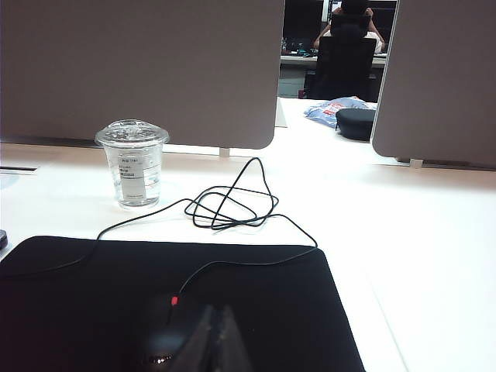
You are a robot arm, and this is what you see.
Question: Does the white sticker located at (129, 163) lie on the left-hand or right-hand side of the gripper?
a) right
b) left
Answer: b

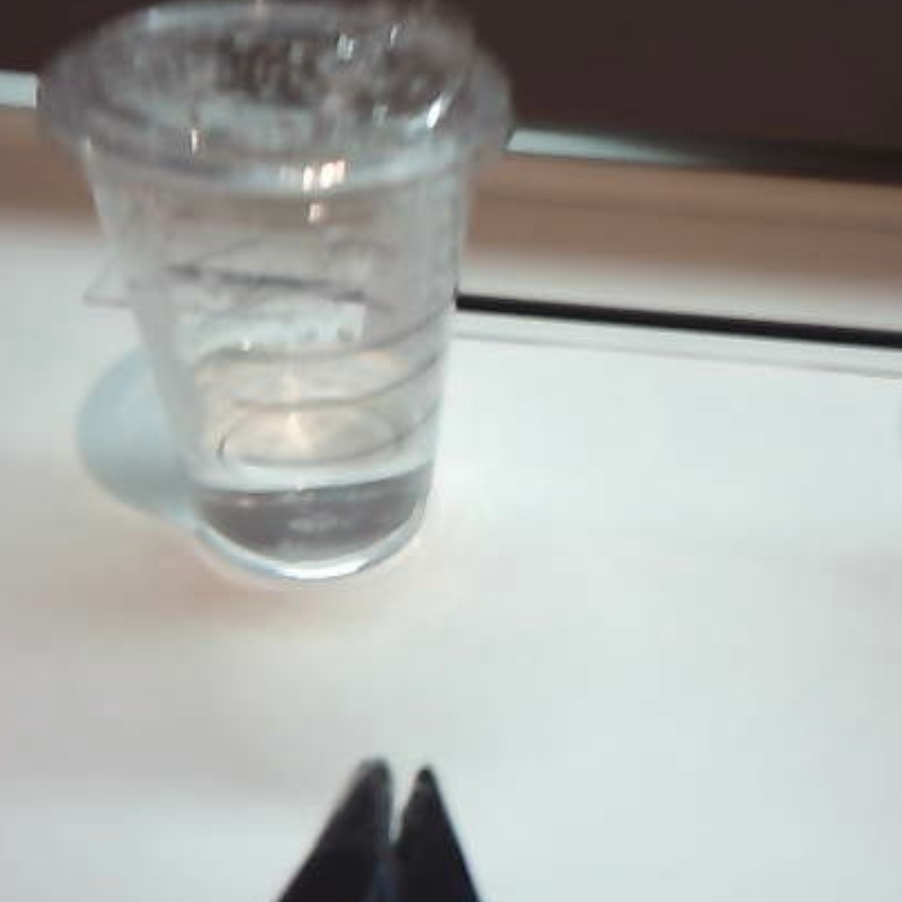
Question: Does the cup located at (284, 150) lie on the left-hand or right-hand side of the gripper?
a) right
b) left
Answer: b

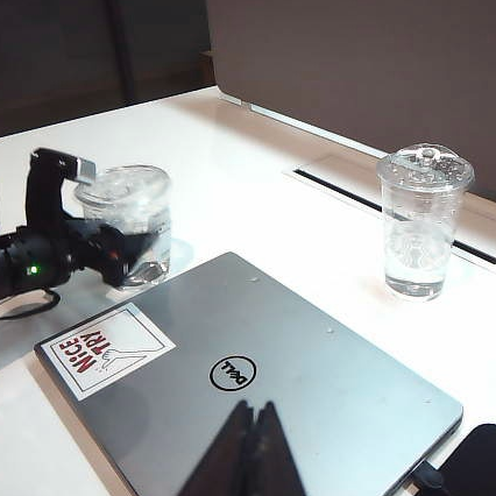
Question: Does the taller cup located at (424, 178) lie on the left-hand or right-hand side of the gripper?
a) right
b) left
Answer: a

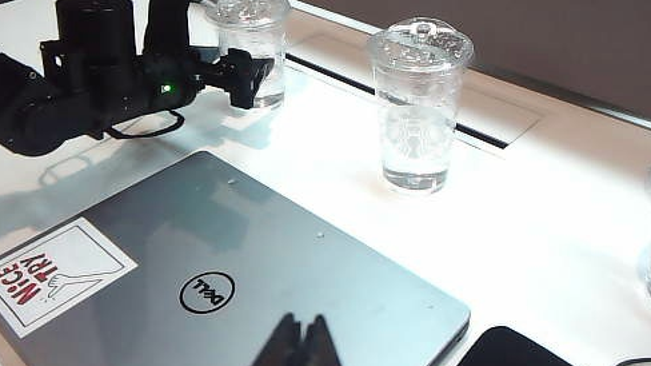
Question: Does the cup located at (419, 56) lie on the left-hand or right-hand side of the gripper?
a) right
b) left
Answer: a

